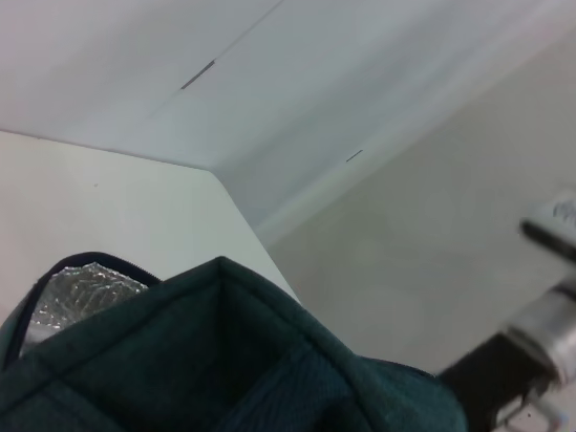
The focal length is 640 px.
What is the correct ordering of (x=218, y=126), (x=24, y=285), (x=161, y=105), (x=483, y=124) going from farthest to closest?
(x=483, y=124)
(x=218, y=126)
(x=161, y=105)
(x=24, y=285)

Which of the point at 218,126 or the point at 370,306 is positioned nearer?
the point at 218,126

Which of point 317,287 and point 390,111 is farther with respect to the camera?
point 317,287

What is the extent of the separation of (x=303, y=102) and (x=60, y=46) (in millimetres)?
428

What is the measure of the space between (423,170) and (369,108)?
0.468m

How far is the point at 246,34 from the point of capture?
597 millimetres

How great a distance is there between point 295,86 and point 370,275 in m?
0.808

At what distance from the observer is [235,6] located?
1.795ft

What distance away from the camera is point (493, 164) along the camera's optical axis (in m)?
1.437

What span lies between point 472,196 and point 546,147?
184mm

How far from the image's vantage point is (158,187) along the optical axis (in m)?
0.725

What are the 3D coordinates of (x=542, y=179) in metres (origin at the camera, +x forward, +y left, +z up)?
(1.421, -0.558, 0.079)

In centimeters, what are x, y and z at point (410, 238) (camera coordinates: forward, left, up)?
(148.5, -28.4, -5.2)

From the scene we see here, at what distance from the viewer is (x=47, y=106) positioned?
1.728 feet

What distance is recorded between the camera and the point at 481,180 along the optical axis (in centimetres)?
144.5

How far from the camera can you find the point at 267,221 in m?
1.344

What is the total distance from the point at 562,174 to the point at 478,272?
0.911 feet

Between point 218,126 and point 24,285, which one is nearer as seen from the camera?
point 24,285

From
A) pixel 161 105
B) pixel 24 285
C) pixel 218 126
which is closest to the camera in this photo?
pixel 24 285

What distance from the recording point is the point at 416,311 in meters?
1.497

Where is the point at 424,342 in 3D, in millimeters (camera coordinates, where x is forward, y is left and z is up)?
(1501, -318, -296)

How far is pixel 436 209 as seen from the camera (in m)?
1.468

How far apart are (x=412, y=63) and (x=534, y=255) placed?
2.229 feet
